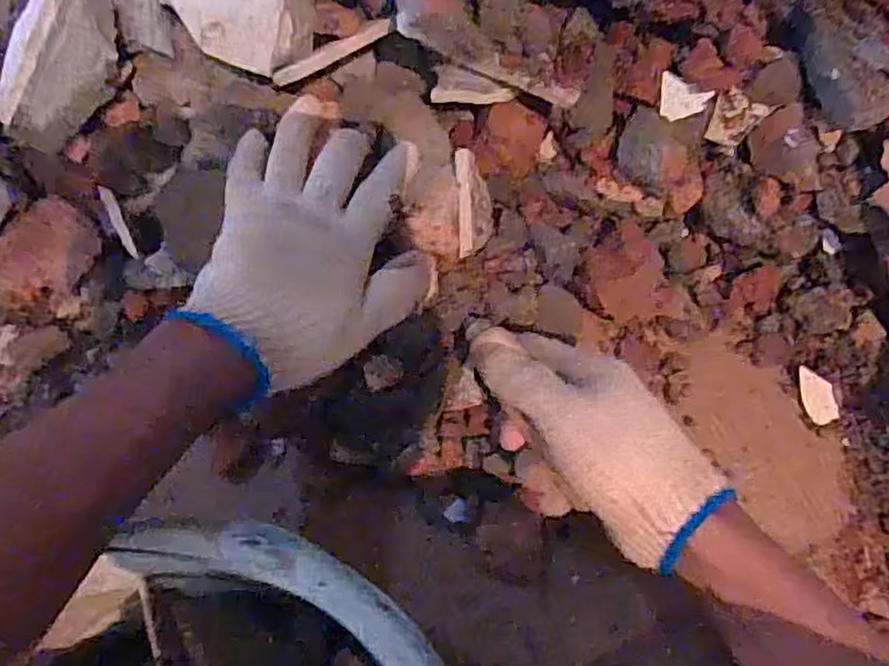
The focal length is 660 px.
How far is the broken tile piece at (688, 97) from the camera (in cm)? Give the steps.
Endpoints: (659, 95), (715, 95)
Real size ≈ 3.6 cm
Size in pixels = 715 - 659 = 56 px
Depth = focal length × real size / size in pixels = 660 × 3.6 / 56 = 42.4 cm
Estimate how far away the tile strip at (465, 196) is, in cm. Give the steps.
Endpoints: (464, 148), (464, 257)
Real size ≈ 7.3 cm
Size in pixels = 257 - 148 = 109 px
Depth = focal length × real size / size in pixels = 660 × 7.3 / 109 = 44.2 cm
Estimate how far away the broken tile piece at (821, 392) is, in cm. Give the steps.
Endpoints: (803, 365), (822, 426)
Real size ≈ 4.5 cm
Size in pixels = √((822 - 803)² + (426 - 365)²) = 64 px
Depth = focal length × real size / size in pixels = 660 × 4.5 / 64 = 46.4 cm
